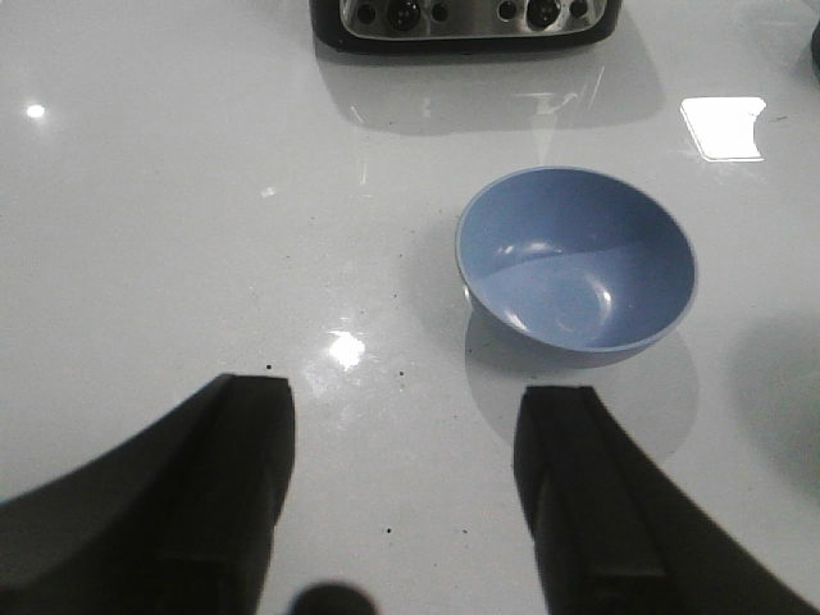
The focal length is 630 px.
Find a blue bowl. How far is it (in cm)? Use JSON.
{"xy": [568, 253], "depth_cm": 41.4}
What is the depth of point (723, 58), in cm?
56.4
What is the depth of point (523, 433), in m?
0.108
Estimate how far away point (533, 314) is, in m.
0.390
